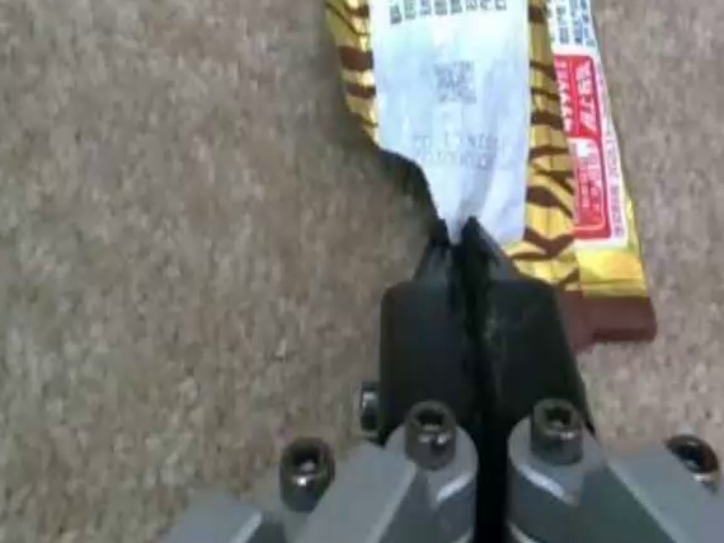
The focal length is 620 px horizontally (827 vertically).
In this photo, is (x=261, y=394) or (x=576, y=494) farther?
(x=261, y=394)

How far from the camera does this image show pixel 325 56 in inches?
5.20

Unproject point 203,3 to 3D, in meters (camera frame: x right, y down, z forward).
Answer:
(-0.032, -0.041, 0.129)

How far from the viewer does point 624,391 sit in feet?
0.423

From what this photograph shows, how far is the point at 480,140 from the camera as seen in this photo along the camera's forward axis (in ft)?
0.426

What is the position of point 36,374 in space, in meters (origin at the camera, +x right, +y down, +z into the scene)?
(-0.054, 0.013, 0.107)

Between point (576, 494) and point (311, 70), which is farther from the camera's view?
point (311, 70)

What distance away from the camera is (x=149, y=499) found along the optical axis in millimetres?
105

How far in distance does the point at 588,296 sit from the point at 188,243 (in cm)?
8.2

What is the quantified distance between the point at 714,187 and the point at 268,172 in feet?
0.352

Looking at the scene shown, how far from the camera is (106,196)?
0.116 metres

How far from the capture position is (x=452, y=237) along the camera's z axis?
129 mm

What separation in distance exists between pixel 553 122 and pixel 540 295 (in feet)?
0.121

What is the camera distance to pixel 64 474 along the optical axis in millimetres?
104

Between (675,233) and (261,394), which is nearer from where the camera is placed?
(261,394)

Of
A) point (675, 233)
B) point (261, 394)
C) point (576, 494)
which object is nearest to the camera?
point (576, 494)

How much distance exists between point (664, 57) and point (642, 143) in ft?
0.070

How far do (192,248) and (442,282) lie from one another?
0.047 m

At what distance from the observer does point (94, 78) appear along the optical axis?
0.396 feet

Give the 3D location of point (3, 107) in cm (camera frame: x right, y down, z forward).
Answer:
(-6.5, -2.2, 11.6)

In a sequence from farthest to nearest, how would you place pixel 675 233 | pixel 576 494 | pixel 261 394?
1. pixel 675 233
2. pixel 261 394
3. pixel 576 494

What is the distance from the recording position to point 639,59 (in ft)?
0.499
